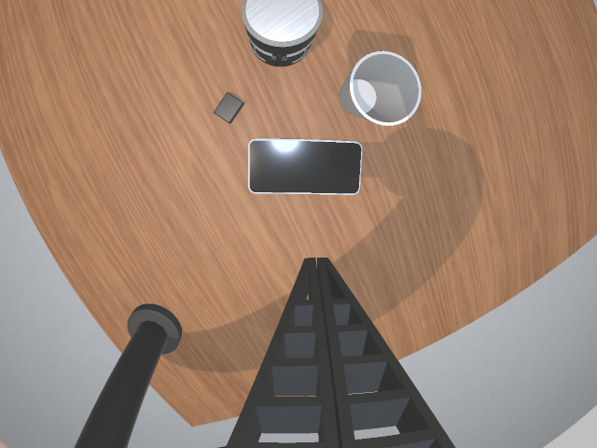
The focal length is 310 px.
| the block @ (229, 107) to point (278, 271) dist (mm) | 227 |
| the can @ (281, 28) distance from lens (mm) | 241 |
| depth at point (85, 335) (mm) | 1387 |
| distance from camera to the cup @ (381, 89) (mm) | 343 |
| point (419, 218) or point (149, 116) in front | point (149, 116) |
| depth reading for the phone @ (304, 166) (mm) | 383 |
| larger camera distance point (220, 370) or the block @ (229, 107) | point (220, 370) |
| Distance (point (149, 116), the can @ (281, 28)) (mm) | 213 |
